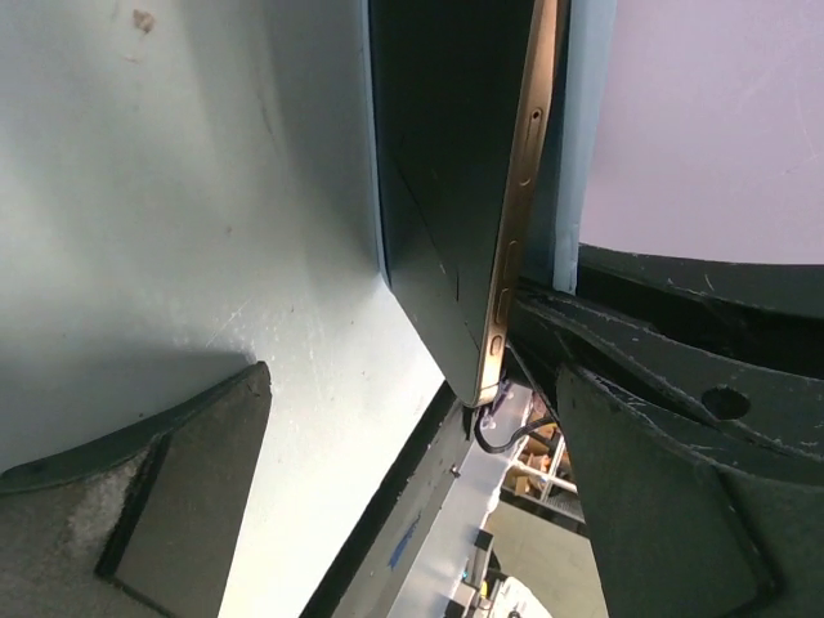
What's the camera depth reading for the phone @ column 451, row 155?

roughly 4.7 in

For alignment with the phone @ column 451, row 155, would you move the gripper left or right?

right

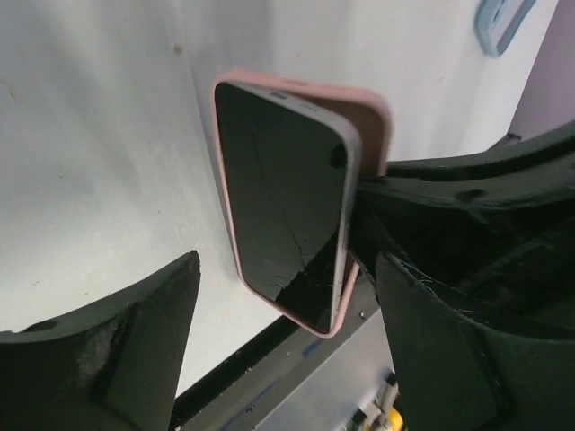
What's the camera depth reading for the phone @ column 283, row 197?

roughly 6.5 in

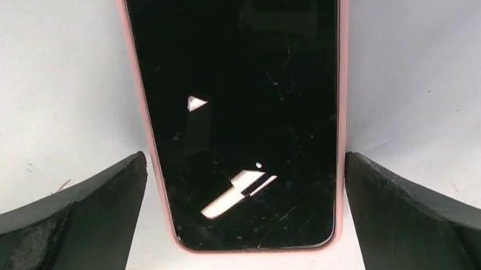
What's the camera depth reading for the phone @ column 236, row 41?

roughly 4.9 in

